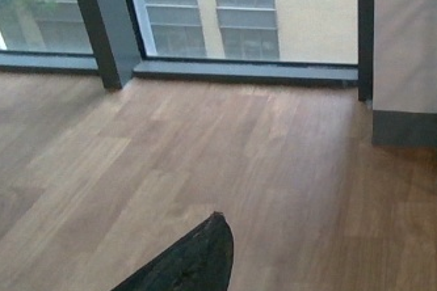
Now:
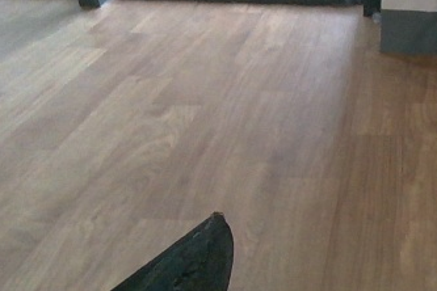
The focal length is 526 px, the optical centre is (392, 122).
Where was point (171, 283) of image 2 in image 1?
on the gripper
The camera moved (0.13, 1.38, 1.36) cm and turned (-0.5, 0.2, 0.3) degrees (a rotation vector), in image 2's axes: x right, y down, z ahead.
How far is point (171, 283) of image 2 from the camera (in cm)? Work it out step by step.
In image 1: it moves with the camera, so can't triangulate
Depth by eye ≈ 7.8 cm
